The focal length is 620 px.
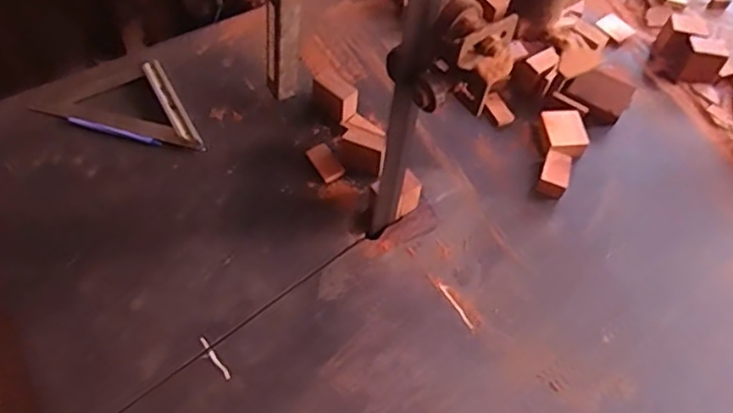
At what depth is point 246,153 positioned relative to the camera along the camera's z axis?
852 mm

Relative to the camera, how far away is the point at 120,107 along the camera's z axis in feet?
2.83

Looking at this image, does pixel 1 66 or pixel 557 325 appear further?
pixel 1 66

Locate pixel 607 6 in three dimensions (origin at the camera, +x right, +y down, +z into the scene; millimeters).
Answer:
(412, -343, 1065)

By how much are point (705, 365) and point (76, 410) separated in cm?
70.7

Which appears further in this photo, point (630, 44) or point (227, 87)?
point (630, 44)

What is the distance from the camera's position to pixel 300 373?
2.297 feet

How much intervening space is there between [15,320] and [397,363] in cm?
43.9

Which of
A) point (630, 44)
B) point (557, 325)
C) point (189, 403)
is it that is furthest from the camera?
point (630, 44)

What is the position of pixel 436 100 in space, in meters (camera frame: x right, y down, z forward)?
(0.064, -0.097, 0.569)

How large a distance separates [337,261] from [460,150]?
25.2 cm

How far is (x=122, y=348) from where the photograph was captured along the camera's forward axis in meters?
0.70

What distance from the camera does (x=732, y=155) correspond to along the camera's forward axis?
91.2cm

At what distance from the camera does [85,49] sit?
1.48 m

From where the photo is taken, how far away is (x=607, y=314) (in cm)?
76.2

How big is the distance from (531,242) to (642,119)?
0.29 m

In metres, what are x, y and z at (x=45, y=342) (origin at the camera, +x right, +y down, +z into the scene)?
(-0.356, 0.150, 0.687)

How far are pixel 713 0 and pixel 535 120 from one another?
1.480ft

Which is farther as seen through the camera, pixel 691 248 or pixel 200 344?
pixel 691 248

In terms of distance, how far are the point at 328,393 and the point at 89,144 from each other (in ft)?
1.53

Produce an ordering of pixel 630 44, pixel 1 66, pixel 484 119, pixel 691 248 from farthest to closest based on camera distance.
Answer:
1. pixel 1 66
2. pixel 630 44
3. pixel 484 119
4. pixel 691 248

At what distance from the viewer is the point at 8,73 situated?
144.5 centimetres

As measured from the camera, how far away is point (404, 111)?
61.4 centimetres
